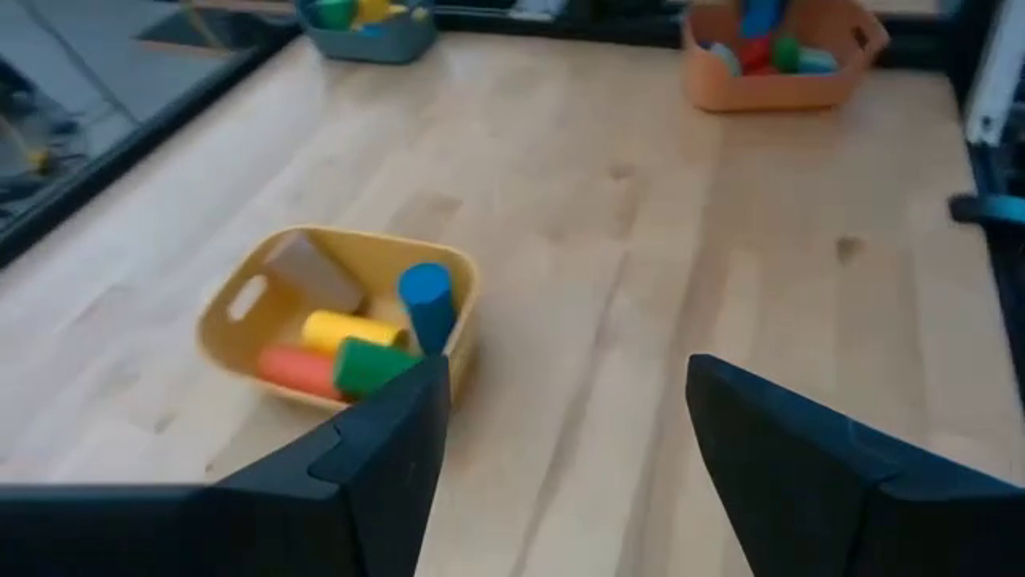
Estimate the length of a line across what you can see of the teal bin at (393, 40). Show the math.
Physical span ≈ 14.7 cm
Edges: (306, 32), (436, 32)
Span in the image = 436 - 306 = 130 px
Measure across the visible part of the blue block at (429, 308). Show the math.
Physical span ≈ 2.7 cm
Edges: (406, 312), (454, 305)
Span in the image = sqrt((454 - 406)^2 + (312 - 305)^2) = 49 px
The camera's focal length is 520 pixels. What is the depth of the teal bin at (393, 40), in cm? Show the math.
Depth = focal length * physical span / span in the image = 520 * 14.7 / 130 = 58.8 cm
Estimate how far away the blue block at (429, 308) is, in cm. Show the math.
Depth = focal length * physical span / span in the image = 520 * 2.7 / 49 = 28.7 cm
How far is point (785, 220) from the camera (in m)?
0.382
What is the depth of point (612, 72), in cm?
53.7
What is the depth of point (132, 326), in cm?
37.6
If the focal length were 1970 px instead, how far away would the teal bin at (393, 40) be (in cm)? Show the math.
Depth = focal length * physical span / span in the image = 1970 * 14.7 / 130 = 222.8 cm
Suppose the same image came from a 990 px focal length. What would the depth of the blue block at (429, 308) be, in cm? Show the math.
Depth = focal length * physical span / span in the image = 990 * 2.7 / 49 = 54.6 cm
